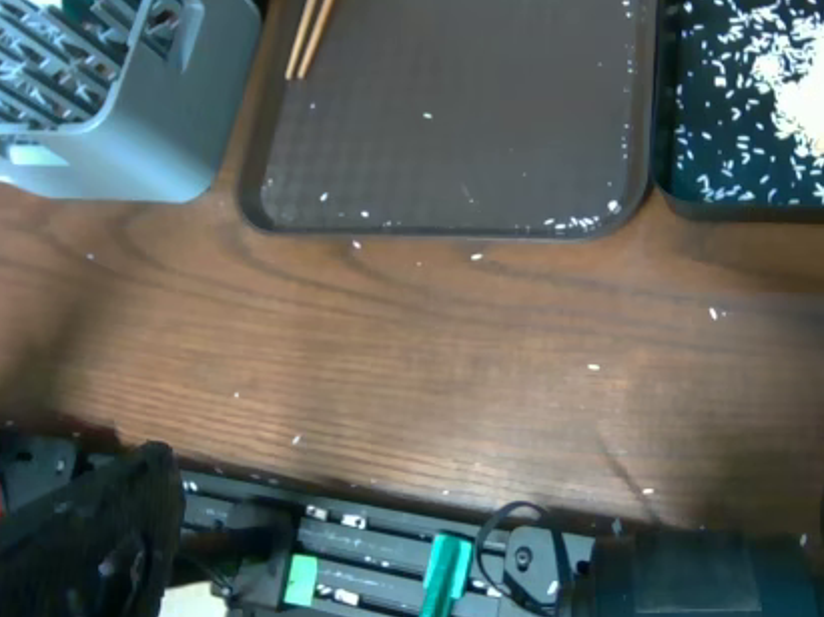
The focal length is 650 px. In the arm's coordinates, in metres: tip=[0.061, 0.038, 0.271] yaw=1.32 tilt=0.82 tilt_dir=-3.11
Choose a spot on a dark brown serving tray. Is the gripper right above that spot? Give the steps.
Dark brown serving tray: pixel (462, 127)
Spot straight below the gripper: (644, 506)
Offset right in the picture ≈ -0.108 m
Offset up in the picture ≈ 0.248 m
Picture right, in the arm's axes = (cos(yaw), sin(yaw)) = (cos(1.32), sin(1.32)) = (0.248, 0.969)
Picture up, in the arm's axes = (-sin(yaw), cos(yaw)) = (-0.969, 0.248)
Move = offset right · picture right + offset up · picture up = -0.108 · (0.248, 0.969) + 0.248 · (-0.969, 0.248) = (-0.267, -0.043) m
Target = tip + move = (0.061, 0.038) + (-0.267, -0.043) = (-0.206, -0.005) m
Distance to move = √((-0.267)² + (-0.043)²) = 0.270 m
Lined up (within 0.02 m)? 0.270 ≥ 0.02, so no
